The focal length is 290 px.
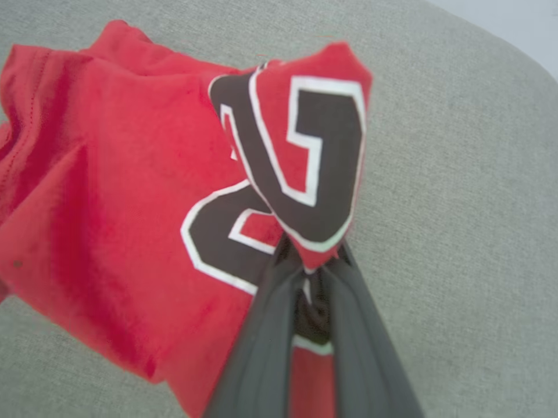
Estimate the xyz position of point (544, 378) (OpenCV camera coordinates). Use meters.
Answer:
(0.200, 0.130, 0.187)

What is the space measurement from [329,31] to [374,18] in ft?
0.183

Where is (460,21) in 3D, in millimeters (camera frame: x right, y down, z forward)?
(202, -211, 288)

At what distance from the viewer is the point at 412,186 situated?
209 mm

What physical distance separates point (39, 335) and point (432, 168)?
0.928 feet

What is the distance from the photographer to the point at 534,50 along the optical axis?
0.420 m

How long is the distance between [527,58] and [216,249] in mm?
413

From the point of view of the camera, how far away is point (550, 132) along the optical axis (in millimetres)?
253

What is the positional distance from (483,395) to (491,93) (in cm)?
26.3

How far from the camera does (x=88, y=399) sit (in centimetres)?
16.6

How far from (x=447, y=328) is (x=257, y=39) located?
0.263 metres

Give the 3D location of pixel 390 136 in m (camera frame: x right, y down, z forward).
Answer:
(0.089, -0.059, 0.218)

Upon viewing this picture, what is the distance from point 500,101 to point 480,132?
5.2cm

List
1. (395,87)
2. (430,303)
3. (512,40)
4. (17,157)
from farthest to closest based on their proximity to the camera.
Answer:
(512,40), (395,87), (430,303), (17,157)

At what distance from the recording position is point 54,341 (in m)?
0.170

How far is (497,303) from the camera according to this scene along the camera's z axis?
0.196m

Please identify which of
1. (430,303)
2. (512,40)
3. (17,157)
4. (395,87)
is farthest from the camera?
(512,40)

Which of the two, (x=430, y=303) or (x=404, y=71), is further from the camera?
(x=404, y=71)

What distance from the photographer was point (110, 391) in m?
0.167

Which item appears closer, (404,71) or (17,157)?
(17,157)

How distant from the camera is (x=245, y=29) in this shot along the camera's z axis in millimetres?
230

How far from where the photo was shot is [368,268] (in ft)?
0.624

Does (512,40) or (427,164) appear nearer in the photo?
(427,164)
